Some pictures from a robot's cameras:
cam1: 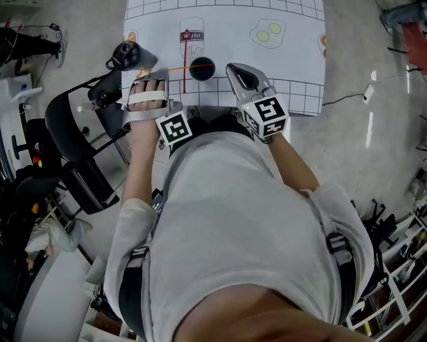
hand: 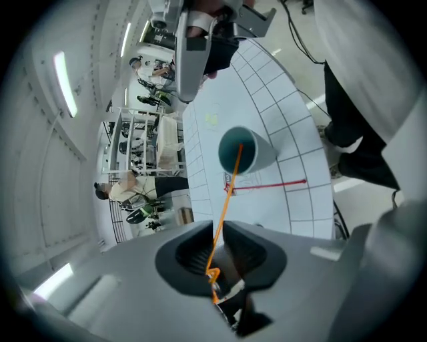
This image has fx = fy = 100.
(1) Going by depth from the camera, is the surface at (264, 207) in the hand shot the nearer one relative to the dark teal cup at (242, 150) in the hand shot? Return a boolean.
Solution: False
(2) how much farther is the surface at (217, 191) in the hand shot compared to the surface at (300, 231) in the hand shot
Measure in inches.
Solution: Around 8.8 in.
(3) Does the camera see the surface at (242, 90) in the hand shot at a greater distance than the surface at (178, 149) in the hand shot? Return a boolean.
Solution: False
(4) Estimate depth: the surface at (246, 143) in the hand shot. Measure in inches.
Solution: Around 7.7 in.
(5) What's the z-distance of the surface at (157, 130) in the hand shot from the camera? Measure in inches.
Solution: Around 120.0 in.
